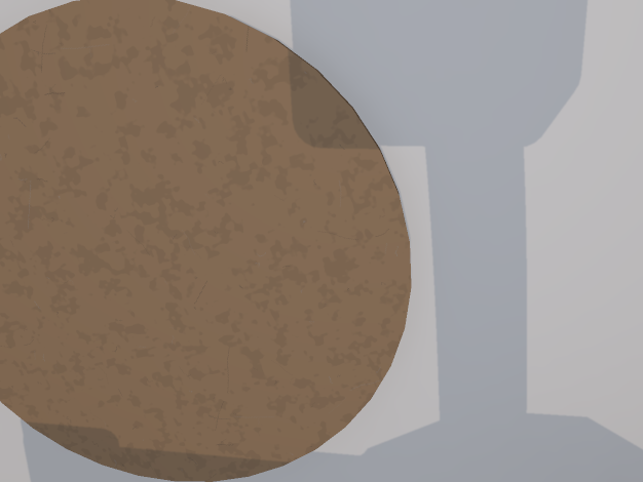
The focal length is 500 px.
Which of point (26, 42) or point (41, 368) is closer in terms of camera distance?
point (26, 42)

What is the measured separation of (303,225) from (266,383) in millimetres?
34

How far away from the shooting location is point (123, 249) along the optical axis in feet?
0.31

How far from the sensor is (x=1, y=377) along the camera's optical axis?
0.11 m

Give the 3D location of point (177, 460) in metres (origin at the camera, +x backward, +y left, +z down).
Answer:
(-0.108, 0.031, 0.048)

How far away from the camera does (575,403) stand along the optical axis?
99 millimetres

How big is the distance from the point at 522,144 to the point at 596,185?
0.01 metres

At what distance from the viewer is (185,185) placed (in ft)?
0.29

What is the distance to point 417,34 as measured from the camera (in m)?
0.08

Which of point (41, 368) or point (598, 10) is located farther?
point (41, 368)

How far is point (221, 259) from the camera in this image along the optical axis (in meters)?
0.09

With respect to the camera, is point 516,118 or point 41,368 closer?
point 516,118

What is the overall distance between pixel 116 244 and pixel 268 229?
0.03 m

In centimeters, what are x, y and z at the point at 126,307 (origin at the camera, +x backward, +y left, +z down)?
(-9.8, 3.8, 1.3)

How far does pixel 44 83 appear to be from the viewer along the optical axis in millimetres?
86

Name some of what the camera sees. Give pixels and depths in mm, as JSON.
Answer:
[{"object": "coaster", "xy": [185, 241], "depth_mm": 92}]

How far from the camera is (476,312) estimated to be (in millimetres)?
95
